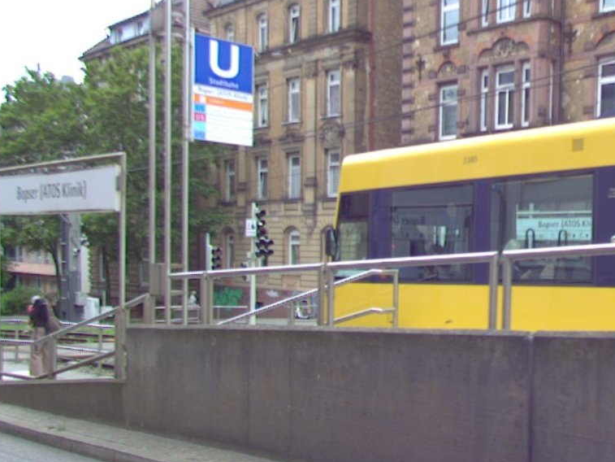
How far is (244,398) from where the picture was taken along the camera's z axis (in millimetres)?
7139

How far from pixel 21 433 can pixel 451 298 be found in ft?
16.4

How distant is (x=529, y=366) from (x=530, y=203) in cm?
729

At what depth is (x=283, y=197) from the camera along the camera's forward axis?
41.1 meters

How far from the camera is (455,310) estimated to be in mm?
9400

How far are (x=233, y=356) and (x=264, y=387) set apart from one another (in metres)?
0.50

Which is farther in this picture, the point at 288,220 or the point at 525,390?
the point at 288,220

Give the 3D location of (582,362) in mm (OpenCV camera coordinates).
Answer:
(1549, 717, 4359)

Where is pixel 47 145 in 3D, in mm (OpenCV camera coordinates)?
(-13110, -4225, 46778)

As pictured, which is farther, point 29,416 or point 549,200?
point 549,200

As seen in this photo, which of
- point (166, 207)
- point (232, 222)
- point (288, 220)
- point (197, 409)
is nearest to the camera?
point (197, 409)

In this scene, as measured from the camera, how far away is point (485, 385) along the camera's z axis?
497cm

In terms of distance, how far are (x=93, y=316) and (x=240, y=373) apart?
97.0 feet

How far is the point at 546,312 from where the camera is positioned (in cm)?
834

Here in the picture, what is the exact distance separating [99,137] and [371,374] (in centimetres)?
3886

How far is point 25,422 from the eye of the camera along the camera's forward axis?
33.5ft

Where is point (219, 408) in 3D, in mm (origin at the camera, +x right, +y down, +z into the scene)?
(-746, 1537, 7429)

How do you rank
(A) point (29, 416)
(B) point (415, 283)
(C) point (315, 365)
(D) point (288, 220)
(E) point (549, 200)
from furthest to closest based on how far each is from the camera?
(D) point (288, 220) > (E) point (549, 200) > (A) point (29, 416) > (B) point (415, 283) > (C) point (315, 365)

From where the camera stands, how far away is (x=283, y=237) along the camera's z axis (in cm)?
4105

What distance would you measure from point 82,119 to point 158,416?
39640mm

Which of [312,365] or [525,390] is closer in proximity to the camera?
[525,390]

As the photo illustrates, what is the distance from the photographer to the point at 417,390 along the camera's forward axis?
5477 mm

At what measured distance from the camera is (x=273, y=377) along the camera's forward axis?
22.3 feet
